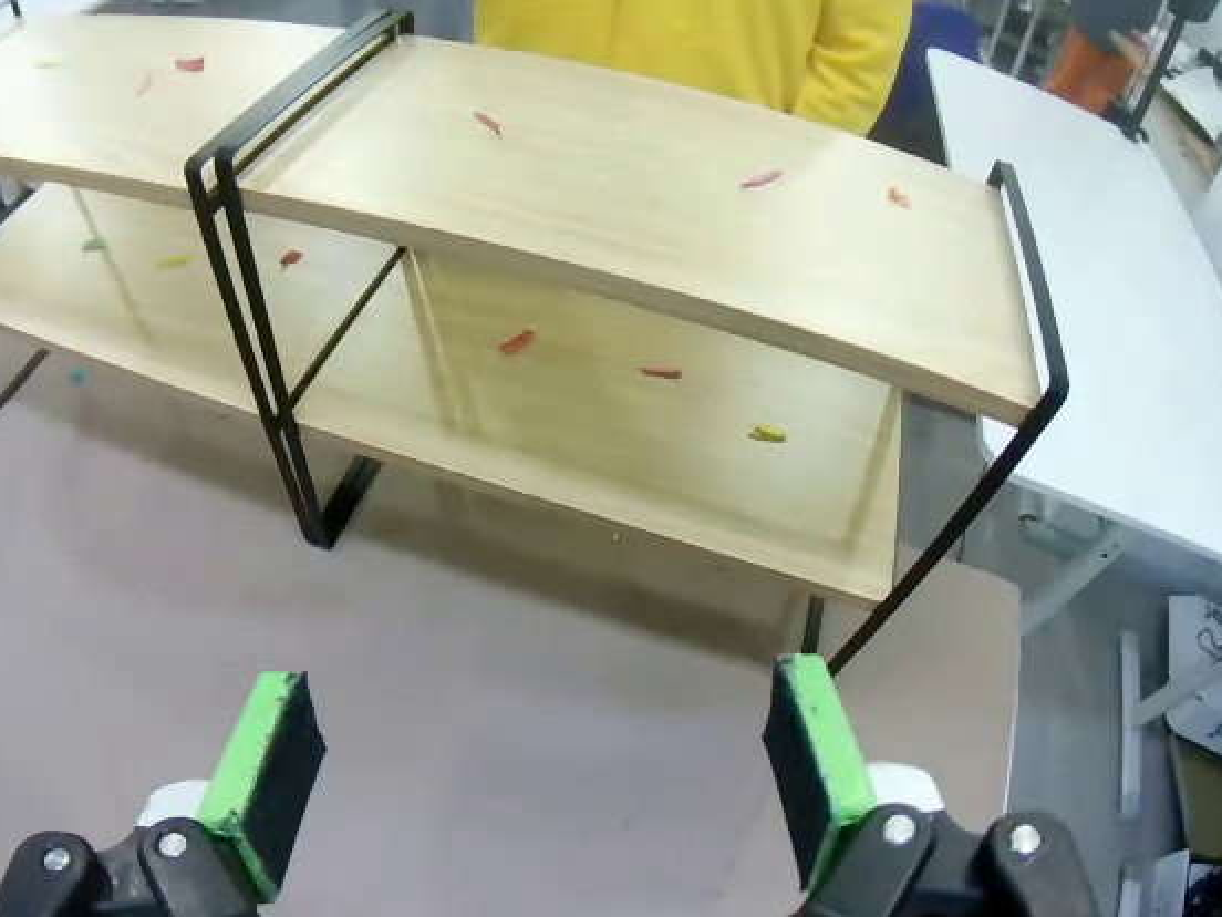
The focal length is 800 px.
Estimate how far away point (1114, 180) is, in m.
1.107
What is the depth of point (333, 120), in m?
0.403
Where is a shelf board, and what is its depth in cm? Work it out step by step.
Position in the image: (558, 424)
Opposite edges: (348, 333), (894, 501)
Apparent size = √((894 - 348)² + (501 - 333)²) = 571 px
True size ≈ 39.2 cm
Distance from the camera = focal length × true size / apparent size = 800 × 39.2 / 571 = 54.9 cm
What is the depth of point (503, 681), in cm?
57.7
